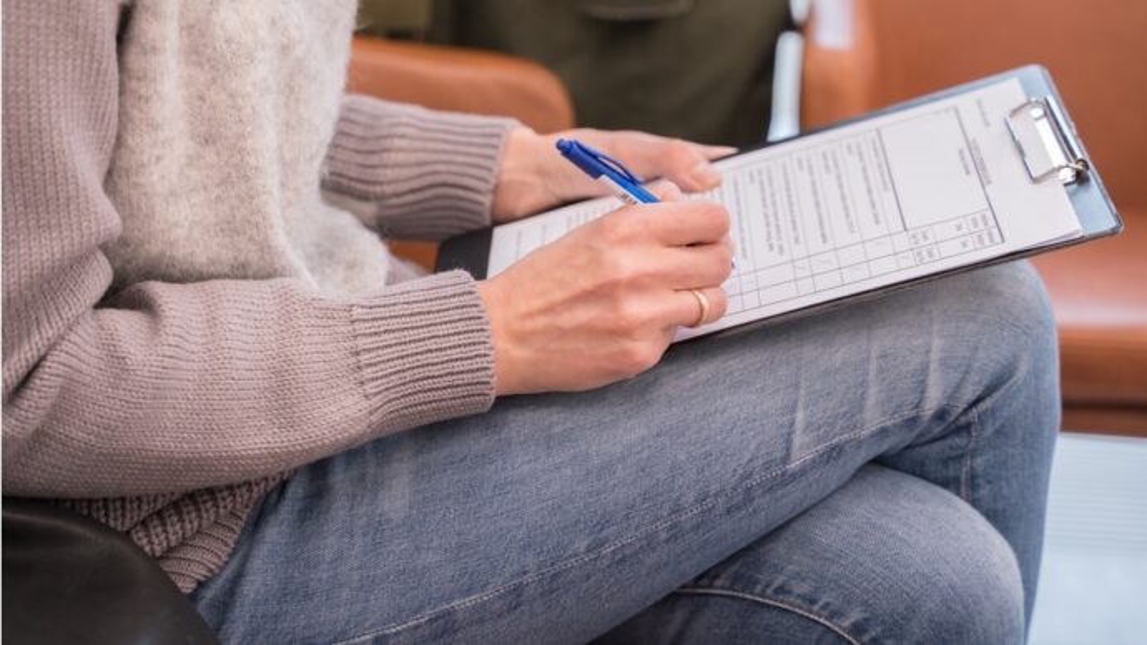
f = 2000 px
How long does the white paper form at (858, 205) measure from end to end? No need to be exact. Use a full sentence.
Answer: From one end to the other, the white paper form at (858, 205) is roughly 279 millimetres.
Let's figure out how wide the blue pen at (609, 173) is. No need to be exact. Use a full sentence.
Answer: To grasp the blue pen at (609, 173), the gripper must open about 13 millimetres.
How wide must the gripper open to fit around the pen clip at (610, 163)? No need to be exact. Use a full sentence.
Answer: The breadth of the pen clip at (610, 163) is about 5 millimetres.
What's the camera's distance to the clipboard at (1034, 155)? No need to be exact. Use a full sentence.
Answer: The z-distance from the camera to the clipboard at (1034, 155) is 953 millimetres.
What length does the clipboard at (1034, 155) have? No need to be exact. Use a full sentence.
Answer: The span of the clipboard at (1034, 155) along its longest direction is 314 millimetres.
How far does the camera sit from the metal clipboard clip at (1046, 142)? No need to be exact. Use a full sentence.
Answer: The metal clipboard clip at (1046, 142) appears at a camera distance of 955 millimetres.
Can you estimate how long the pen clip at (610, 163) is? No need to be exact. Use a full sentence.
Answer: The maximum extent of the pen clip at (610, 163) is roughly 37 millimetres.
